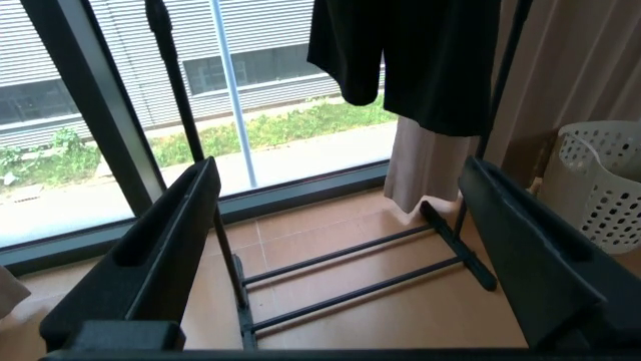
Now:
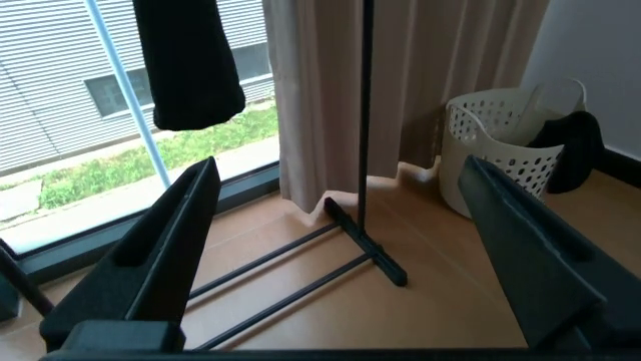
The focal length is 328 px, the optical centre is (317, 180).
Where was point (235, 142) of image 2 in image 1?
[307, 133]
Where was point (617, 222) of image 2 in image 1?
out of view
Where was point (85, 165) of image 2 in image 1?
[173, 137]
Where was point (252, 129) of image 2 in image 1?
[324, 122]
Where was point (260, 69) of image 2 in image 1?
hidden
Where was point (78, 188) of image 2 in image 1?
[166, 156]
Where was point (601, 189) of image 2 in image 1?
out of view
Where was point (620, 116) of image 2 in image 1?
out of view
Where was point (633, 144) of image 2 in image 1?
out of view
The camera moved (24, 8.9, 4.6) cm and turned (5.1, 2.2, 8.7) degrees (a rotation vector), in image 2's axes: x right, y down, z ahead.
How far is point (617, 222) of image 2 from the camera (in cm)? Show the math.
In image 1: out of view, so can't triangulate
Depth ≈ 88.2 cm
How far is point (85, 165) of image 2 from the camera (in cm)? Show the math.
In image 1: (173, 137)
Lens distortion: small
Without the rotation = (173, 137) rotated by (-5.1, -2.2, -8.7) degrees = (156, 189)
Disparity in x = 156 - 85 = 71 px
Pixels from centre = 156 - 317 = -161 px
Depth = (focal length · move right - pixels from centre · move ahead) / disparity = (328 · 24 - (-161) · 4.6) / 71 = (7872 - (-740.6)) / 71 = 8612.6 / 71 = 121.3 cm
